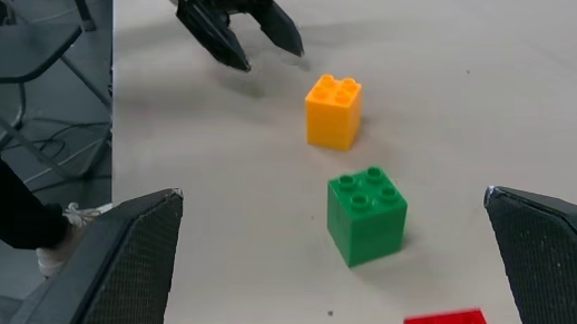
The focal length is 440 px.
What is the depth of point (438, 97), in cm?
34.4
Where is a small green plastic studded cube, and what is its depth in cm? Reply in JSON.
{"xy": [367, 205], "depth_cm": 21.0}
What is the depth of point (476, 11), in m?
0.48
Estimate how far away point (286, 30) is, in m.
0.38
